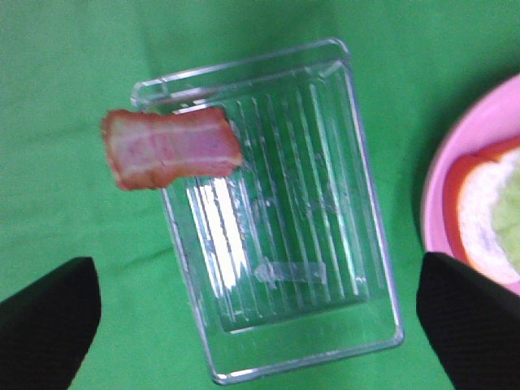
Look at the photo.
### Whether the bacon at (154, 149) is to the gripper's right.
No

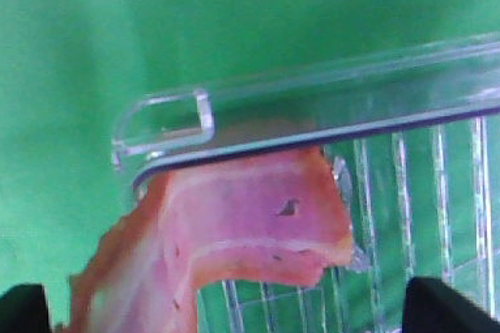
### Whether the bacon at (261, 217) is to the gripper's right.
Yes

